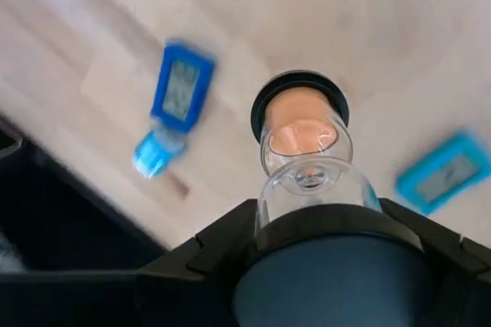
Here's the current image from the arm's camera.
I need the width of the small display @ 183,77.
2.1 centimeters

